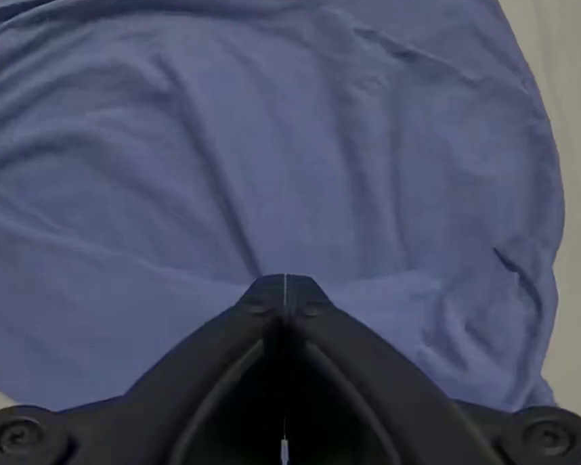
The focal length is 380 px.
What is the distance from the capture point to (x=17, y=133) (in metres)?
0.243

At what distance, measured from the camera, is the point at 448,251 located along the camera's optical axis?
0.725ft

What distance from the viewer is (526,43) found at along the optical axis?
0.263 metres

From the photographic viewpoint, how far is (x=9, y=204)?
0.738 ft

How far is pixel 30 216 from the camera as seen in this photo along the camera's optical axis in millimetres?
224

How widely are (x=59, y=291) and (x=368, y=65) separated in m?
0.259

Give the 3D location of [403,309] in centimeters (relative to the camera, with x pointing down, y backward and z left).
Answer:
(4.5, -21.0, -6.2)

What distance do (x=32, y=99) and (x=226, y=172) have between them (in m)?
0.178

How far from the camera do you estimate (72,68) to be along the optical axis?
0.254 m

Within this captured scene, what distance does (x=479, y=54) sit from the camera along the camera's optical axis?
0.251 meters

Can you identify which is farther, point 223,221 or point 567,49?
point 567,49

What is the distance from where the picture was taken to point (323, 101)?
248 mm

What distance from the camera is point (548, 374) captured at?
0.200 meters

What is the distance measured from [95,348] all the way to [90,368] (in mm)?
13

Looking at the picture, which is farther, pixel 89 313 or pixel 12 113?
pixel 12 113

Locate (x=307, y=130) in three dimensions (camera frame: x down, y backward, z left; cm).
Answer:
(-6.5, -24.3, -1.1)

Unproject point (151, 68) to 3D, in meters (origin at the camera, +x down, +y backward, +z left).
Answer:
(-0.115, -0.250, 0.103)

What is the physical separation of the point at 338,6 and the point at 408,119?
0.114m

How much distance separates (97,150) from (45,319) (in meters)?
0.118

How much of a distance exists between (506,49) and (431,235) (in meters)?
0.170
